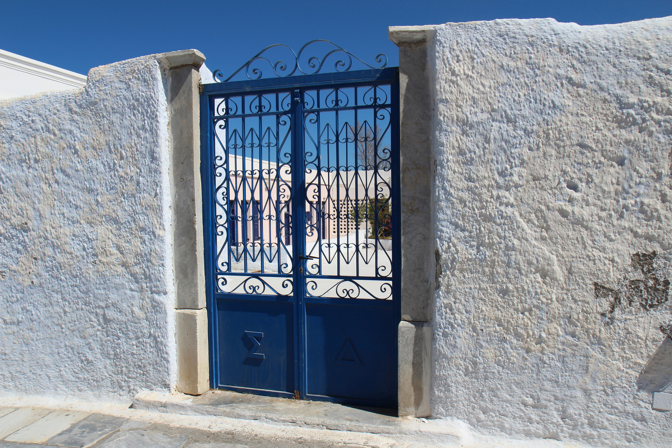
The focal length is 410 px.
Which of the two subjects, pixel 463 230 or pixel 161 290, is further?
pixel 161 290

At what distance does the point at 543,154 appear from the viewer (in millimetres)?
2521

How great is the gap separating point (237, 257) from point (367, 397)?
4.73 ft

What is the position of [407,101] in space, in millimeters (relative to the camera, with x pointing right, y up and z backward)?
(485, 834, -2803)

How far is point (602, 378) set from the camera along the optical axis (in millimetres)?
2469

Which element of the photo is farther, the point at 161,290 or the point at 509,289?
the point at 161,290

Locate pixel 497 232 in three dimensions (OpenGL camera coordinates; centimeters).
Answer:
(101, -5, -258)

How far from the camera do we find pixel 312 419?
2.87 m

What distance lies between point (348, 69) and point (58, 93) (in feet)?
7.75

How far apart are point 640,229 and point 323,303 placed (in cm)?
206

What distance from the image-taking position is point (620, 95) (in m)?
2.41

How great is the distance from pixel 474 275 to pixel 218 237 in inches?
77.1

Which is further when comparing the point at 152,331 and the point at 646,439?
the point at 152,331

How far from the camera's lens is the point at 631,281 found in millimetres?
2426

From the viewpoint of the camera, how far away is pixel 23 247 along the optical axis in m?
3.43

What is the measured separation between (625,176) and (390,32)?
1.69 m

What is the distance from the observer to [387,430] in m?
2.72

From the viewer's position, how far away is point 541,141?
8.29 feet

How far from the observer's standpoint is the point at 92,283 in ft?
10.8

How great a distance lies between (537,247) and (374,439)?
63.5 inches

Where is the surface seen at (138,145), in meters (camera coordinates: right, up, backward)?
(-1.51, 0.60, -3.16)
